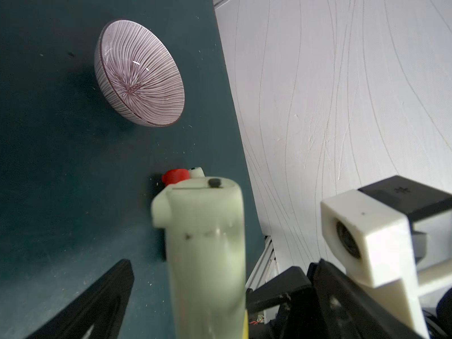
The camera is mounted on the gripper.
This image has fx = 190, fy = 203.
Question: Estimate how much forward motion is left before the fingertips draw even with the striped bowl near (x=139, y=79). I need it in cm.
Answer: ~21.4 centimeters

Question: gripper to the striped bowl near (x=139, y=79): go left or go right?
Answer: left

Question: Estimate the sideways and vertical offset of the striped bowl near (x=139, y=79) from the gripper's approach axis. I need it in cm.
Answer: left: 11.3 centimeters and up: 6.7 centimeters

